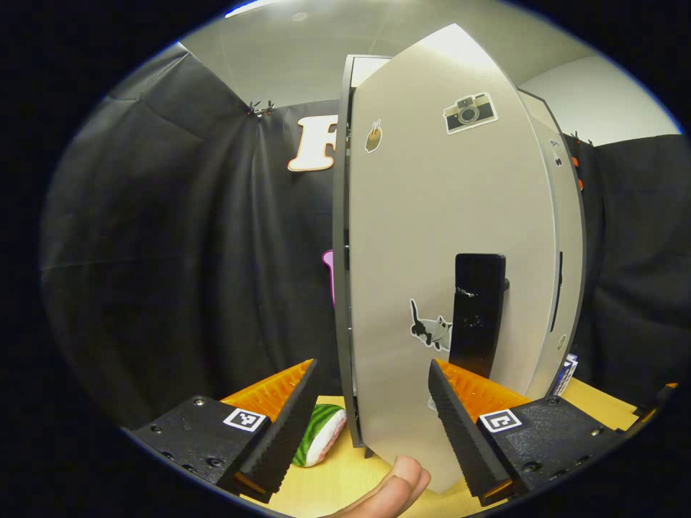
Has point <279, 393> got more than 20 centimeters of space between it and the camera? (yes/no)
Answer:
No.
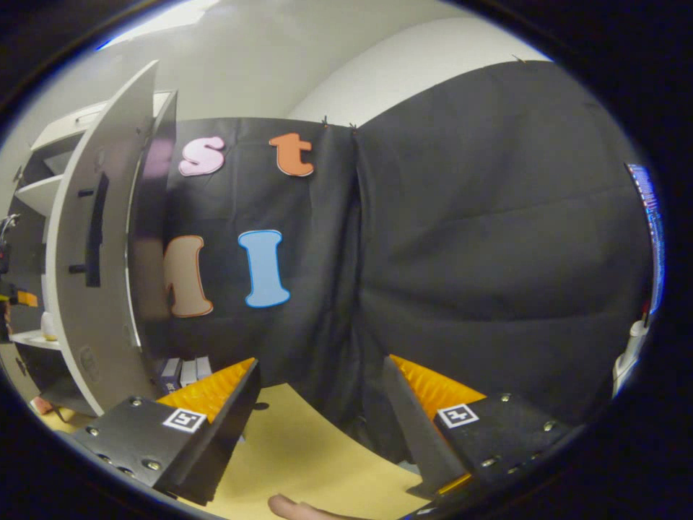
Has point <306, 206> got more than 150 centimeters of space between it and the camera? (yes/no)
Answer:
No.
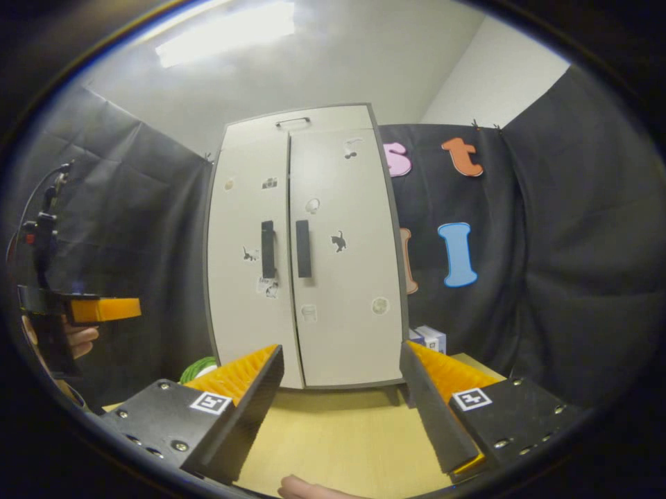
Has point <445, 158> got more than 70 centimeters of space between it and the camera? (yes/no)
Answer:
Yes.
